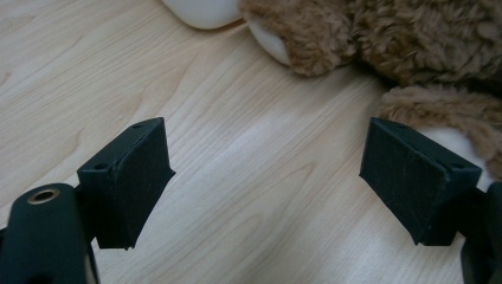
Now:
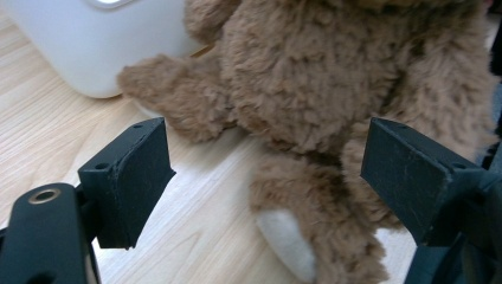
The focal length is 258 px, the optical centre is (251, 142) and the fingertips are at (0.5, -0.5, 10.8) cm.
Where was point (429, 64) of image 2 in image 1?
out of view
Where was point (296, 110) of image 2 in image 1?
[468, 23]
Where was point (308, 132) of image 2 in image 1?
[473, 53]
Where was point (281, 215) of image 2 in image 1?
[442, 136]
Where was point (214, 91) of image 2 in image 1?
[339, 19]
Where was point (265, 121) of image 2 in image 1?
[418, 40]
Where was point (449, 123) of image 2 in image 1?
out of view
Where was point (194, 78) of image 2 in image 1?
[318, 4]
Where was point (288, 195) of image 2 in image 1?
[455, 114]
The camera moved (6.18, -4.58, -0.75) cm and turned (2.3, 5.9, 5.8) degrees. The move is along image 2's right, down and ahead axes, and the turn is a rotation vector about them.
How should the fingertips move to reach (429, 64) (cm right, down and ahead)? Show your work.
In image 1: out of view, so can't triangulate
Depth by eye: about 11.3 cm
Right of the camera = (x - centre x) * depth / focal length = (429 - 251) * 11.3 / 258 = 7.8 cm
Down from the camera = (y - centre y) * depth / focal length = (64 - 142) * 11.3 / 258 = -3.4 cm
From the fingertips = (right, down, depth) - fingertips = (7.8, -3.4, 11.3) - (0.5, -0.5, 10.8) = (7.3, -2.9, 0.5) cm
Between the fingers? no
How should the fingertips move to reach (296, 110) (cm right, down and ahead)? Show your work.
In image 1: (468, 23)
Lens distortion: small
Corrected for the turn = (468, 23) rotated by (-2.3, -5.9, -5.8) degrees = (412, 25)
Disparity in x = 412 - 296 = 116 px
Pixels from centre = 412 - 251 = 161 px
Depth = (focal length * move right - pixels from centre * move ahead) / disparity = (258 * 6.18 - 161 * (-0.75)) / 116 = (1594.44 - (-120.75)) / 116 = 1715.19 / 116 = 14.8 cm
Right of the camera = (x - centre x) * depth / focal length = (296 - 251) * 14.8 / 258 = 2.6 cm
Down from the camera = (y - centre y) * depth / focal length = (110 - 142) * 14.8 / 258 = -1.8 cm
From the fingertips = (right, down, depth) - fingertips = (2.6, -1.8, 14.8) - (0.5, -0.5, 10.8) = (2.1, -1.3, 4.0) cm
Between the fingers? no
